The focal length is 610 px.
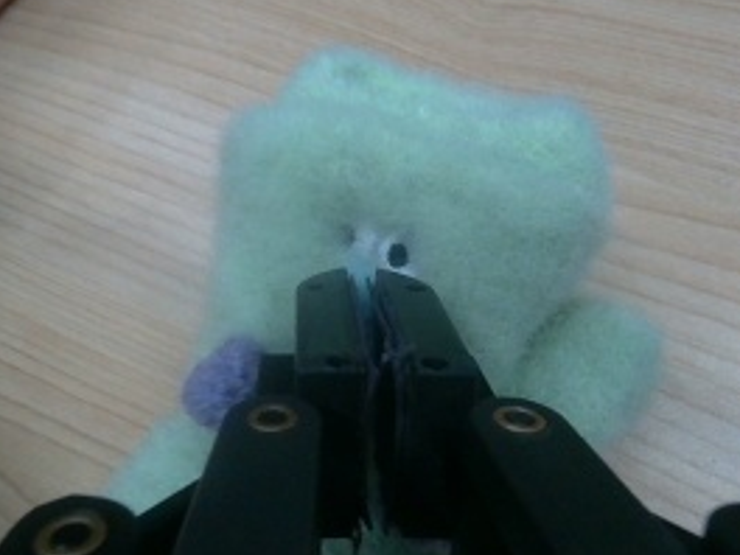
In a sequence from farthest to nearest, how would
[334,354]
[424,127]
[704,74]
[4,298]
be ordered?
1. [704,74]
2. [4,298]
3. [424,127]
4. [334,354]

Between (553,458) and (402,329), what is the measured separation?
0.024 meters

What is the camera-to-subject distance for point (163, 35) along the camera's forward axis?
0.195 metres

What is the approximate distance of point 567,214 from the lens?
0.090m

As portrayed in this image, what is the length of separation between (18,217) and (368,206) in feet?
0.394

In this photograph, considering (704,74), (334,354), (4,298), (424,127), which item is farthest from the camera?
(704,74)

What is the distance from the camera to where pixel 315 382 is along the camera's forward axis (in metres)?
0.072

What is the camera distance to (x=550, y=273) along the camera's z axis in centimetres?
9.3

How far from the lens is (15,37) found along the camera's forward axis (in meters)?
0.196

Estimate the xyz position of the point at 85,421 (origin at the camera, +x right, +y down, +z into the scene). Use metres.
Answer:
(-0.066, 0.033, 0.133)

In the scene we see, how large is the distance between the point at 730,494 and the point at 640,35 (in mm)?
130

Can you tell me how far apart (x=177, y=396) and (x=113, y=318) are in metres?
0.028

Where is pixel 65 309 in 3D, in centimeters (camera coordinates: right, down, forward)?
(-7.7, 0.8, 14.7)

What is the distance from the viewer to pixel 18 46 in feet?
0.637

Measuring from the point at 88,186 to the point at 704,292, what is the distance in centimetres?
16.0

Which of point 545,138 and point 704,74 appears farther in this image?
point 704,74

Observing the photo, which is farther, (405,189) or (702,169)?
(702,169)

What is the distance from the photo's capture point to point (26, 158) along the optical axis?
17.1 centimetres

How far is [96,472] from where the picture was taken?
0.419 ft

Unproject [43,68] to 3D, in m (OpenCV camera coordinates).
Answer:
(-0.106, -0.068, 0.189)

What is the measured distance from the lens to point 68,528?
0.177ft

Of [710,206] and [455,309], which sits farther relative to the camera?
[710,206]
